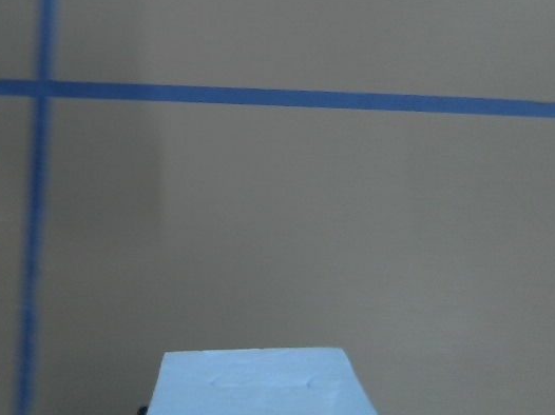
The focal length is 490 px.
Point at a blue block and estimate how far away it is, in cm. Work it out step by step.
Location: (204, 388)
Edge pixels: (157, 381), (358, 381)
Span in pixels = 358 − 157 = 201 px
Real span ≈ 5.8 cm
Depth = focal length × real span / span in pixels = 490 × 5.8 / 201 = 14.1 cm
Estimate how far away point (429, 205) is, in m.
0.30
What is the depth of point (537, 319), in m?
0.30
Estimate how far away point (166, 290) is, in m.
0.30
